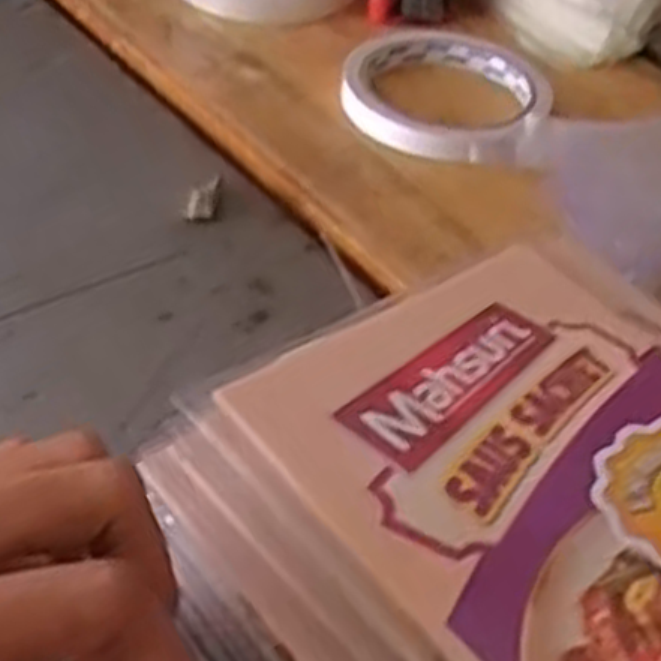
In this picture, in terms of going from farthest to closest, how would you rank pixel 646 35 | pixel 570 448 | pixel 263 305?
pixel 646 35, pixel 263 305, pixel 570 448

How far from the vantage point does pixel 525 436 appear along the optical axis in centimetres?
32.5

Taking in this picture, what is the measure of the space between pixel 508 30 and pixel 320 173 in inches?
7.02

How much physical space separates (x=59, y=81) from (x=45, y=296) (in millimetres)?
146

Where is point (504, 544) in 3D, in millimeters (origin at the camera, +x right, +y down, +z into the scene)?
(44, 54, 298)

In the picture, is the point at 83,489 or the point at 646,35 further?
the point at 646,35

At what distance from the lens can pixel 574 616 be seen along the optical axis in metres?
0.282

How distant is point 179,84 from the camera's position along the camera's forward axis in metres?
0.541

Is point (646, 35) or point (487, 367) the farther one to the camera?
point (646, 35)

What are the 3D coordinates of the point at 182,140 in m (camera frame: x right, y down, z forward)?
(-0.065, -0.083, 0.505)

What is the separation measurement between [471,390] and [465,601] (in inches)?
2.83

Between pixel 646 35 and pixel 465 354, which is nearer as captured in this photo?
pixel 465 354

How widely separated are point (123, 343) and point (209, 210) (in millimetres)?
79

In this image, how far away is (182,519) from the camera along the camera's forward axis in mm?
324

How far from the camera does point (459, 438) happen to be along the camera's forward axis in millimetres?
323

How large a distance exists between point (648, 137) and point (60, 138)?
24.6 cm

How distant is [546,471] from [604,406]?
0.031 meters

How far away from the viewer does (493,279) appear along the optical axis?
14.63 inches

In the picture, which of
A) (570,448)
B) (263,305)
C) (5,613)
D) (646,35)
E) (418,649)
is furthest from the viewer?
(646,35)

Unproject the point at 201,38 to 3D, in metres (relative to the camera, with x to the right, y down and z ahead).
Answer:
(-0.063, -0.143, 0.561)

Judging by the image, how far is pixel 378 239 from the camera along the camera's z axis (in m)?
0.459

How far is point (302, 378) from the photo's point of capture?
33.3cm

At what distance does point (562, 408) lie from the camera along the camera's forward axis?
1.096 feet
